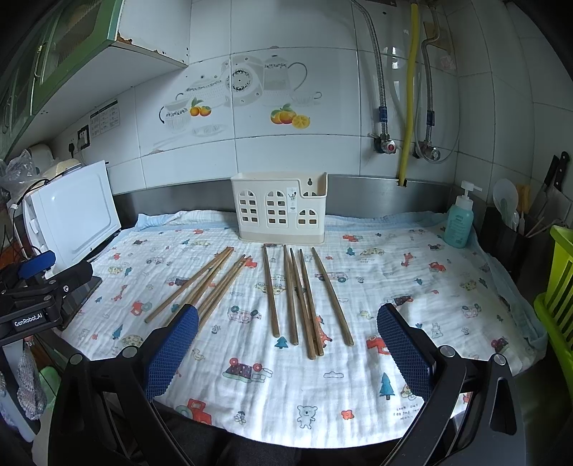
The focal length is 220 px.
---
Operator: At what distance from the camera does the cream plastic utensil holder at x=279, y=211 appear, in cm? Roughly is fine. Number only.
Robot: 44
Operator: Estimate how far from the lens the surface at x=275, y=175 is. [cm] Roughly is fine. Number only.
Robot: 47
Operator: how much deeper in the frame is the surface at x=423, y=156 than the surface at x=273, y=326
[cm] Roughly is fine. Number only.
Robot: 19
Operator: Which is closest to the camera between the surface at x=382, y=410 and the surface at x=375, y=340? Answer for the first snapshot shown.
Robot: surface at x=382, y=410
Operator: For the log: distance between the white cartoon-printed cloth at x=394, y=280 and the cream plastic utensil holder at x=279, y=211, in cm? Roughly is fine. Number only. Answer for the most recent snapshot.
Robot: 25
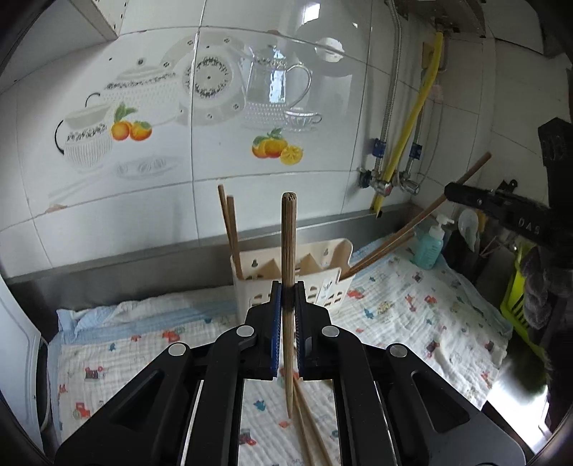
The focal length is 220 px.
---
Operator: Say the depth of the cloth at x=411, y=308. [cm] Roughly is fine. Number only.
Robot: 42
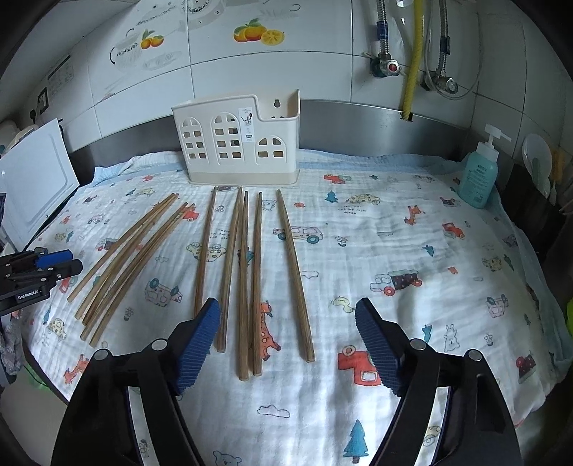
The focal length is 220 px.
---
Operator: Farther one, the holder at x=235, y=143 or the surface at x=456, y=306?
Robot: holder at x=235, y=143
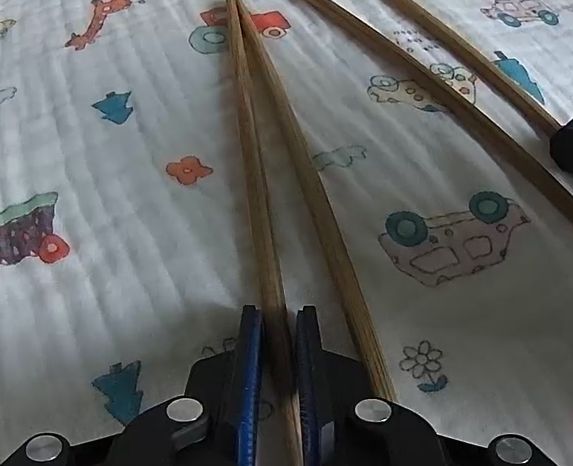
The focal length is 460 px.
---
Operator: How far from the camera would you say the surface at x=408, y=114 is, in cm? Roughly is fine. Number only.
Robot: 17
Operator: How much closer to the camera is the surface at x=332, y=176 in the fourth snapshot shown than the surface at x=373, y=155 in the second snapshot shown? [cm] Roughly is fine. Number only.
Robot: 30
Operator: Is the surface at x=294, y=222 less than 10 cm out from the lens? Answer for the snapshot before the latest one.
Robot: No.
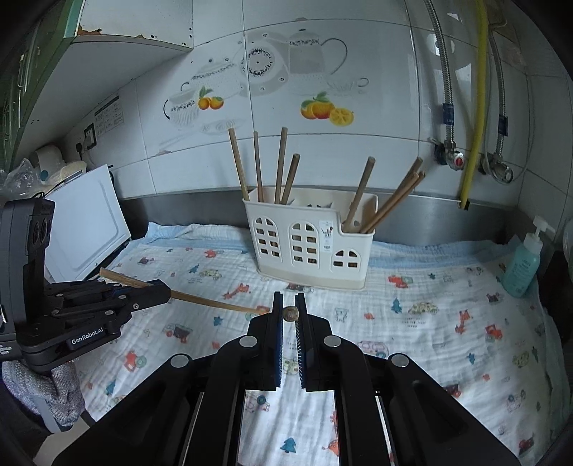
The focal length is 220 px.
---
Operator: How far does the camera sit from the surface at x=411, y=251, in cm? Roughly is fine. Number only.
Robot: 41
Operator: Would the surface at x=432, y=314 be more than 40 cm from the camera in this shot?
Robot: No.
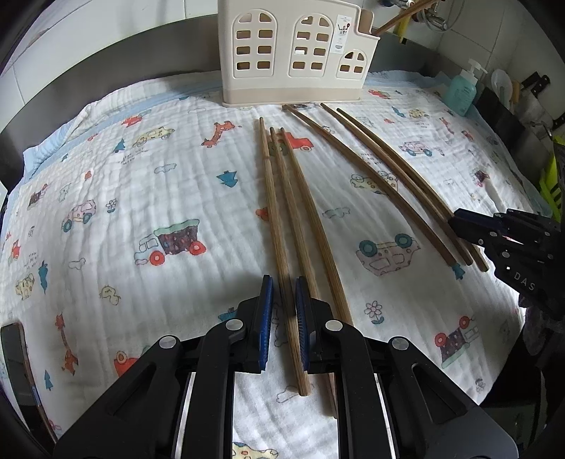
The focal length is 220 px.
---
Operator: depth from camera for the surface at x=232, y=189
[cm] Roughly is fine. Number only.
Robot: 16
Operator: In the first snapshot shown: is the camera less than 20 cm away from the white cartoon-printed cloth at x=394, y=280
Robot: No.
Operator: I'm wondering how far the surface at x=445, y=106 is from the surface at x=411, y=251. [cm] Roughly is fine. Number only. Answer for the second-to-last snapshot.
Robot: 30
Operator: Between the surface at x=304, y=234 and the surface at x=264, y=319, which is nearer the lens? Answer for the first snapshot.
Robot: surface at x=264, y=319
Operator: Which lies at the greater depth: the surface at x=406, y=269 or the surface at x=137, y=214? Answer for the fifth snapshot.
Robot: surface at x=137, y=214
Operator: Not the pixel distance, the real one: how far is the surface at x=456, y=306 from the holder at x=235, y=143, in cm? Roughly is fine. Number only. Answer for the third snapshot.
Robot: 34
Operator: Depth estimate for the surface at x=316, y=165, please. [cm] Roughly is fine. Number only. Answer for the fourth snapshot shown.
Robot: 16
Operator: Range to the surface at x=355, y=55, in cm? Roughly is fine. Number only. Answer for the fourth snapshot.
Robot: 18
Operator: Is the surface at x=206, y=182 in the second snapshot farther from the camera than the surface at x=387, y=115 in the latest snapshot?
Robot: Yes.
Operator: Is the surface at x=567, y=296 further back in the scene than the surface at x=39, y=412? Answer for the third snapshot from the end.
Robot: Yes.
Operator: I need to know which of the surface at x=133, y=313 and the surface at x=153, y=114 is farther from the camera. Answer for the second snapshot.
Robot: surface at x=133, y=313
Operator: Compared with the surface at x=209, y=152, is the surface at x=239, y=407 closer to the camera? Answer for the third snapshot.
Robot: Yes.
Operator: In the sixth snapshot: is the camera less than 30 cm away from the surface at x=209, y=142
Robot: Yes.
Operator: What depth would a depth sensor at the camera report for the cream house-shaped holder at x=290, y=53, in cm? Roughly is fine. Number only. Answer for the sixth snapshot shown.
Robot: 18
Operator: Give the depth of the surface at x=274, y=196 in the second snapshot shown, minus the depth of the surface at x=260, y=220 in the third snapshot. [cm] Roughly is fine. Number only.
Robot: 15
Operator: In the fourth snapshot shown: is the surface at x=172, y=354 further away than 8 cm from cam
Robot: Yes.
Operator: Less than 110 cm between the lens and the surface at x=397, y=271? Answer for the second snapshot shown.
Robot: Yes.
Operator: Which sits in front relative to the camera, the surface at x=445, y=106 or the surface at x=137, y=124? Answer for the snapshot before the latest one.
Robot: surface at x=445, y=106
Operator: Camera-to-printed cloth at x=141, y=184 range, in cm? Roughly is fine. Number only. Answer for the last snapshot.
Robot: 16
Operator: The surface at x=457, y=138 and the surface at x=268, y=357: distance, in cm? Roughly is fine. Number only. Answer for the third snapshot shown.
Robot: 58
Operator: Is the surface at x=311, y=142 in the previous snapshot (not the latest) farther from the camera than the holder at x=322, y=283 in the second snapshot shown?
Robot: Yes.
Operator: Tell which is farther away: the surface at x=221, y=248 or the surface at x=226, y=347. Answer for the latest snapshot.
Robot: surface at x=221, y=248
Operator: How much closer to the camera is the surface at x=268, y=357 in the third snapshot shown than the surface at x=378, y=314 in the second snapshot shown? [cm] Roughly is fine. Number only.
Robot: 25
